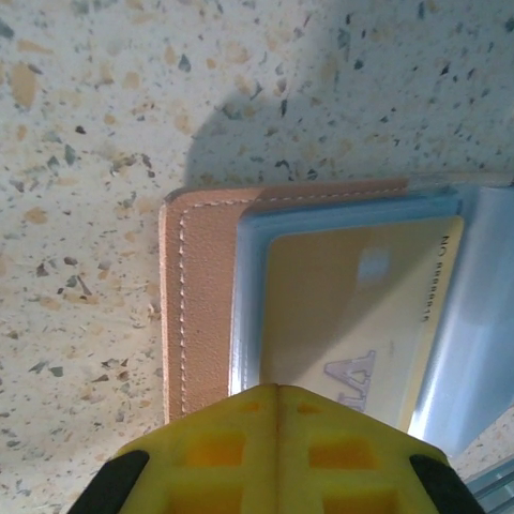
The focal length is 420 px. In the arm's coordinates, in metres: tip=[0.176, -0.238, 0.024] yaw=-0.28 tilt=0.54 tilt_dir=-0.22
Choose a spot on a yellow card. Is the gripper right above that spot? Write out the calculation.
Yellow card: at (358, 312)
Spot straight below the gripper: (248, 372)
Error right in the picture ≈ 0.023 m
Error up in the picture ≈ 0.016 m
Picture right, in the arm's axes = (cos(yaw), sin(yaw)) = (cos(-0.28), sin(-0.28)) = (0.961, -0.276)
Picture up, in the arm's axes = (-sin(yaw), cos(yaw)) = (0.276, 0.961)
Move = error right × picture right + error up × picture up = 0.023 × (0.961, -0.276) + 0.016 × (0.276, 0.961) = (0.027, 0.009) m
Target = tip + move = (0.176, -0.238) + (0.027, 0.009) = (0.203, -0.229) m
Distance to move = √(0.027² + 0.009²) = 0.028 m
Lined up (within 0.02 m)? 0.028 ≥ 0.02, so no
